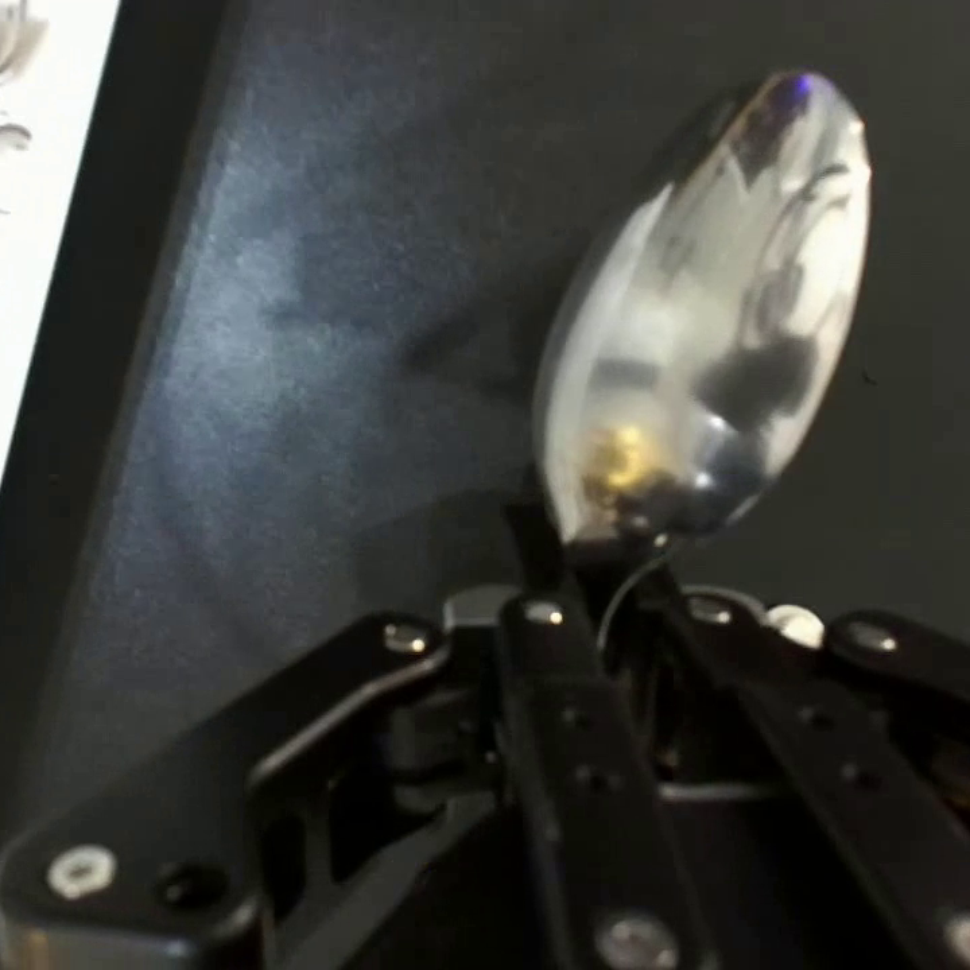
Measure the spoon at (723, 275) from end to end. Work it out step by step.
True span ~ 7.8 cm
Opposite edges: (608, 551), (808, 73)
Apparent span = sqrt((808 - 608)**2 + (551 - 73)**2) = 518 px
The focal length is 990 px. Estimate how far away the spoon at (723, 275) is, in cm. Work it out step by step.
Distance from the camera = focal length * true span / apparent span = 990 * 7.8 / 518 = 14.9 cm
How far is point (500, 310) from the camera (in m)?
0.218
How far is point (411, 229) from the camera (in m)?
0.216
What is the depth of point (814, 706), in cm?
10.0
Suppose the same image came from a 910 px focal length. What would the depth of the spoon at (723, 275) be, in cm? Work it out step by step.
Distance from the camera = focal length * true span / apparent span = 910 * 7.8 / 518 = 13.7 cm
